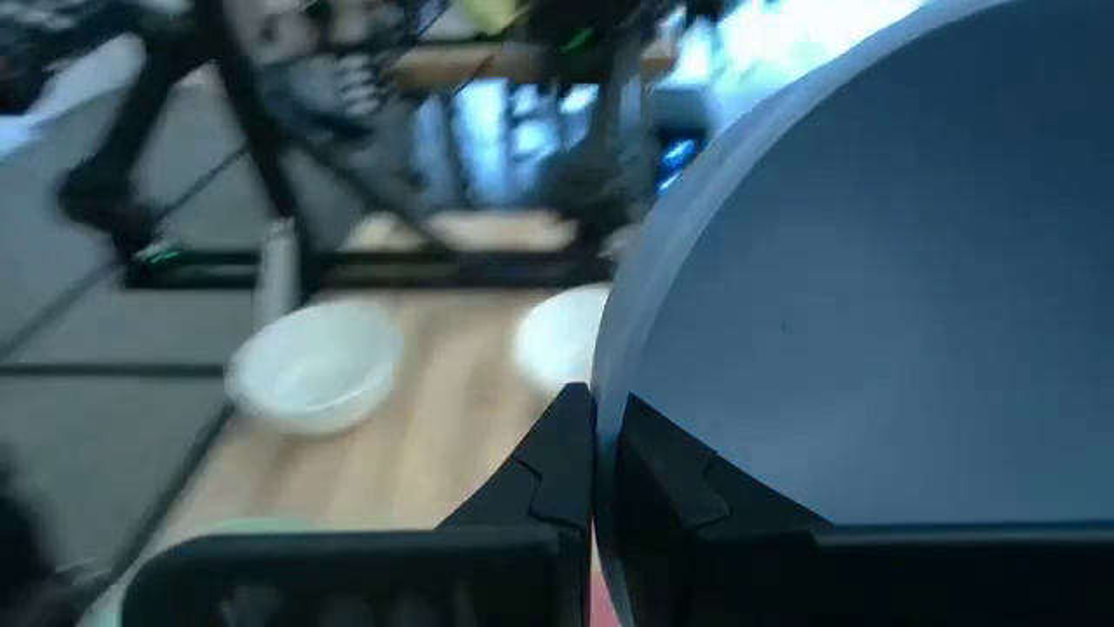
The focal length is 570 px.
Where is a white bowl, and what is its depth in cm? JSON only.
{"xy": [310, 368], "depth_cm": 58.3}
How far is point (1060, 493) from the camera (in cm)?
13.9
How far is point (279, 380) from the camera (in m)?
0.561
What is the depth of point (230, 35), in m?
0.541
